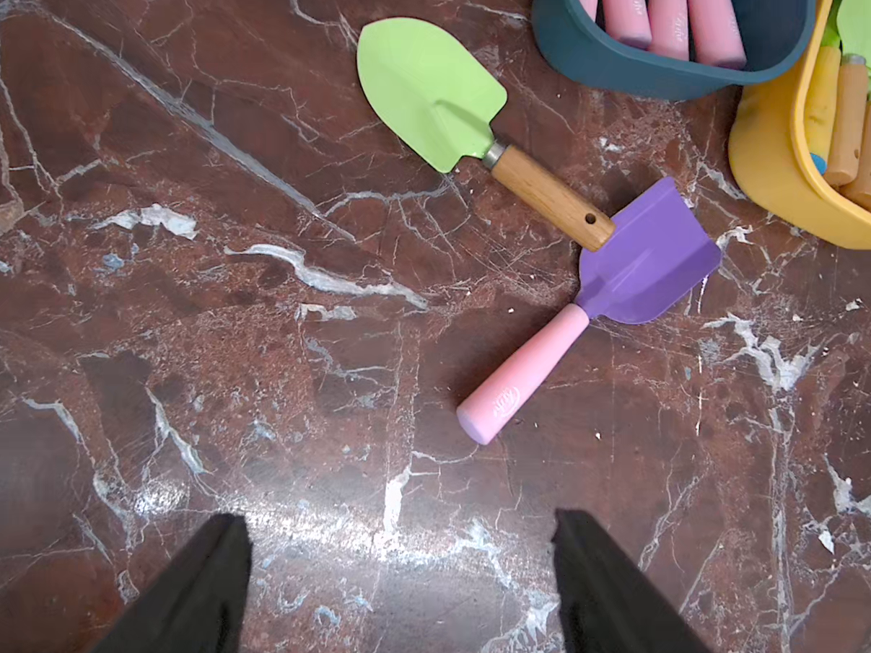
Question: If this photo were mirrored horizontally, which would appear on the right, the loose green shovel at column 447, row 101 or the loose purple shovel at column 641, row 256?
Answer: The loose green shovel.

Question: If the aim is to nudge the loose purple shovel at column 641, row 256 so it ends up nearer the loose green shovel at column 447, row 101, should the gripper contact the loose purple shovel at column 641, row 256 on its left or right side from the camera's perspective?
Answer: Right.

